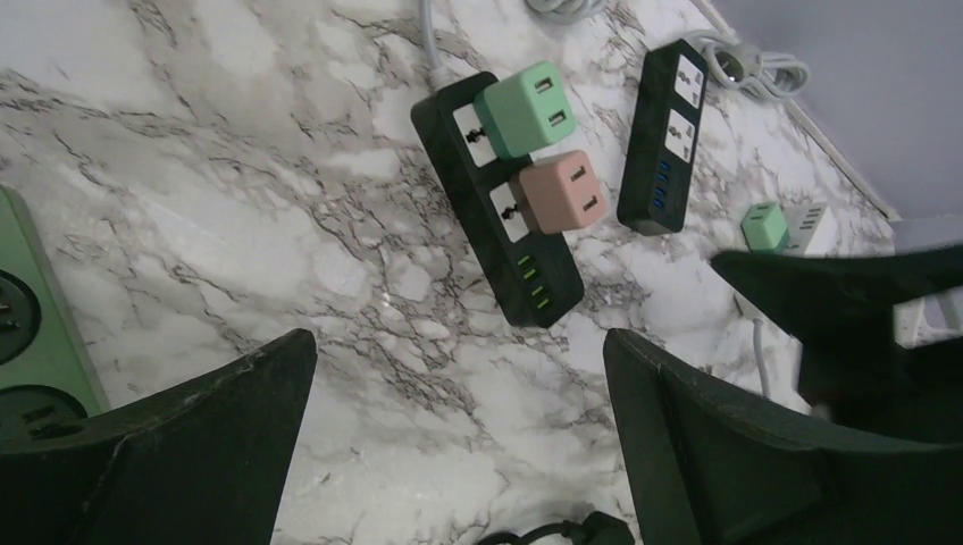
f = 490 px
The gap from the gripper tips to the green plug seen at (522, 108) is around 6.0 in.
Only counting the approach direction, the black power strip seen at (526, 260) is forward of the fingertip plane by 4.9 in.
